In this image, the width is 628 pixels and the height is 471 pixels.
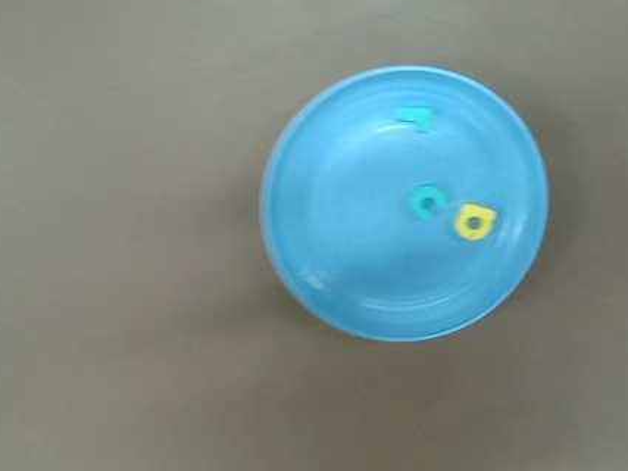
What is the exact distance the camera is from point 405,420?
475 mm

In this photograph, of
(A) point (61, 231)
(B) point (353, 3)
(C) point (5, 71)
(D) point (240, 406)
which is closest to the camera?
(B) point (353, 3)

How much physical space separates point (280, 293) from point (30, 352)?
0.761ft

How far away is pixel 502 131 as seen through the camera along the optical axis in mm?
393

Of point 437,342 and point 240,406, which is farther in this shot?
point 240,406

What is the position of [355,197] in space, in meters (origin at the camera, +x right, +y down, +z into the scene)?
(0.030, -0.027, 0.422)

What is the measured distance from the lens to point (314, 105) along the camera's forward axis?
0.387m

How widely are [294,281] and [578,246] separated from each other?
21.2 cm

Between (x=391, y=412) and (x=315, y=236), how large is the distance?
169 millimetres

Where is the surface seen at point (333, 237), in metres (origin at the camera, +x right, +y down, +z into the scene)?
(0.014, 0.002, 0.431)

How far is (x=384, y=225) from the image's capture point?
42.6 centimetres

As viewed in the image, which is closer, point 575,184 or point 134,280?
point 575,184

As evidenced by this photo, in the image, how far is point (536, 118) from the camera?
1.328ft

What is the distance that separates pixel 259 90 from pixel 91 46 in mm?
124

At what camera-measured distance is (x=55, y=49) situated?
0.416m

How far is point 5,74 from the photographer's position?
0.424 metres

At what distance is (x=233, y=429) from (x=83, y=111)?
288 mm

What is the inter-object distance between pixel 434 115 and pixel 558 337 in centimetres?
20.0

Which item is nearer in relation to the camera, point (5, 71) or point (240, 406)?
point (5, 71)

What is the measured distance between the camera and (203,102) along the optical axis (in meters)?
0.419

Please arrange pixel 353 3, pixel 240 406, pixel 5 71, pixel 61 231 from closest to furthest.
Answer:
pixel 353 3 → pixel 5 71 → pixel 61 231 → pixel 240 406

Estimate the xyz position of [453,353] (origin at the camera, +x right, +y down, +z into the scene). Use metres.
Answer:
(0.113, 0.096, 0.456)

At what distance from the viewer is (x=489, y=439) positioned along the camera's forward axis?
0.474m
